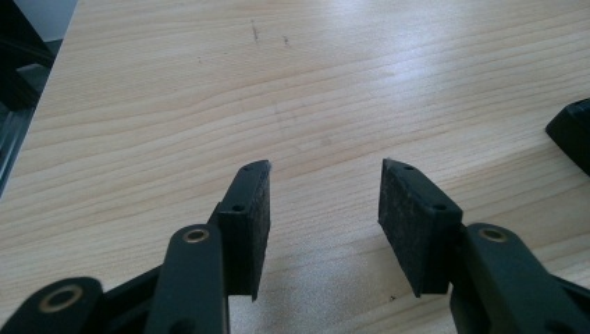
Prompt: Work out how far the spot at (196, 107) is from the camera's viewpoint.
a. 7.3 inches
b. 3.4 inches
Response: a

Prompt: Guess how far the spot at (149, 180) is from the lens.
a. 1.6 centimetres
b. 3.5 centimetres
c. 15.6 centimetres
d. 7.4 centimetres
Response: c

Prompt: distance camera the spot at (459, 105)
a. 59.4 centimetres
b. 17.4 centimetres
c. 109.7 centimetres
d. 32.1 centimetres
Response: b

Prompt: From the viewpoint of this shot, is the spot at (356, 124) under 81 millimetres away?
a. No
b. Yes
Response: a

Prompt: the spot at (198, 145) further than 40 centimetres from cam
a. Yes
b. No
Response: b

